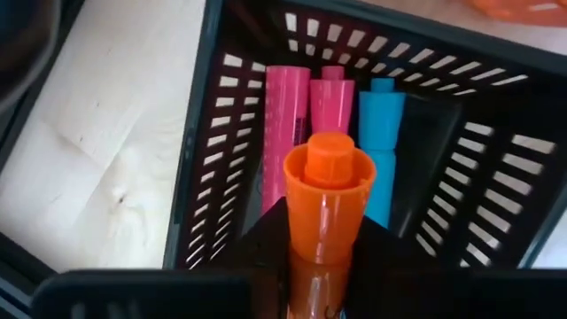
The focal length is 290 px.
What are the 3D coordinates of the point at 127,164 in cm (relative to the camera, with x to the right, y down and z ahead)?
(-8.6, 0.1, 15.6)

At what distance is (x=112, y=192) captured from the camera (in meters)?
0.161

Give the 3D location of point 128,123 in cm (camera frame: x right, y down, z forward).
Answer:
(-8.2, -2.0, 14.9)

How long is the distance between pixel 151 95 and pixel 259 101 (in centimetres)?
5.9

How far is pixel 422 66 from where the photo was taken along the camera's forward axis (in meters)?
0.102

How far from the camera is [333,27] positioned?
0.094 metres

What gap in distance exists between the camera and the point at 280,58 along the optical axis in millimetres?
123

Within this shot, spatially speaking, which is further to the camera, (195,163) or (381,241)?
(195,163)

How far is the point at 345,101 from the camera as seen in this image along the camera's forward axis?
0.108 metres

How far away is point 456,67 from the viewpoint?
9.5 centimetres

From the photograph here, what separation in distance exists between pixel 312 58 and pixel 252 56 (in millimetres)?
26

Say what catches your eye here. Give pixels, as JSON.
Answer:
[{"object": "orange marker", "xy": [327, 191]}]

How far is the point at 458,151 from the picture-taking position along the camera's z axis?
0.405ft

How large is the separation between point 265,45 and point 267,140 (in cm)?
3.8

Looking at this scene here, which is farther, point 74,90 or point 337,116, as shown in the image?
point 74,90

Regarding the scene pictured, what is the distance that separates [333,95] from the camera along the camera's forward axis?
4.20 inches

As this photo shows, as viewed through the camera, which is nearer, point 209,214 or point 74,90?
point 209,214

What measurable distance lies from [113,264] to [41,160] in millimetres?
73
